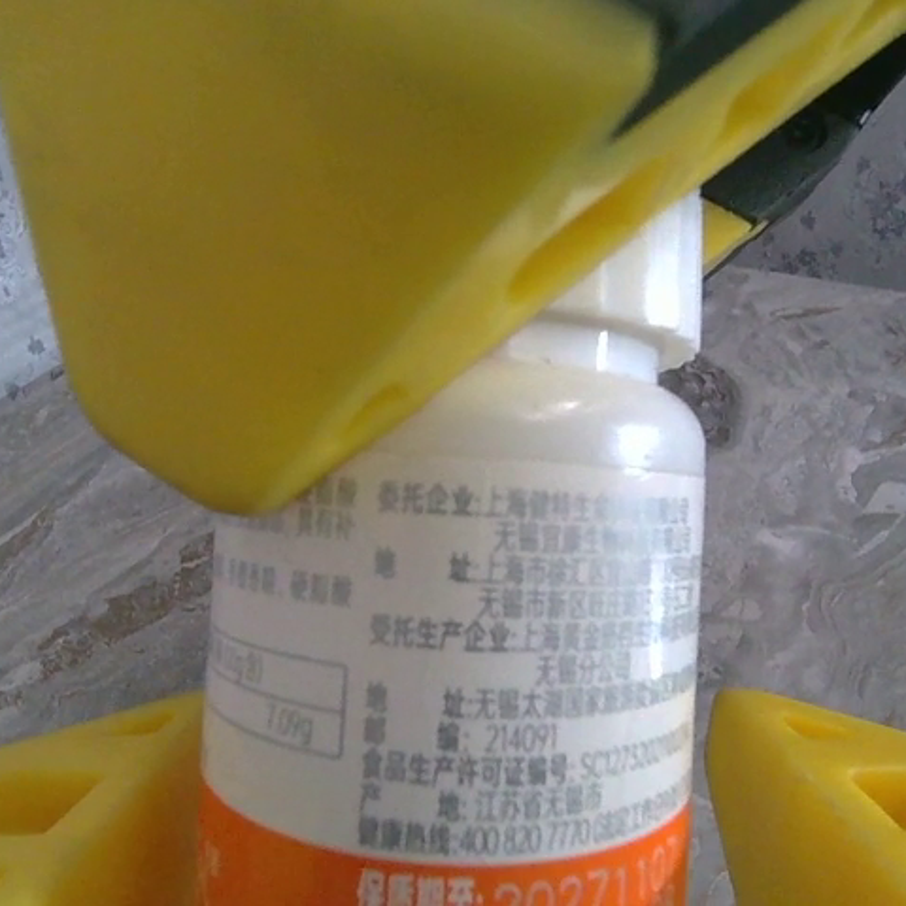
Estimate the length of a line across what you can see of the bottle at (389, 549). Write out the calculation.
Physical size ~ 4.0 cm
Opposite edges: (216, 544), (699, 558)
Apparent size = sqrt((699 - 216)**2 + (558 - 544)**2) = 483 px
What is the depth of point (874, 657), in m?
0.288
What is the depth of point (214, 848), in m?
0.060
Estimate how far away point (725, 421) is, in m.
0.412
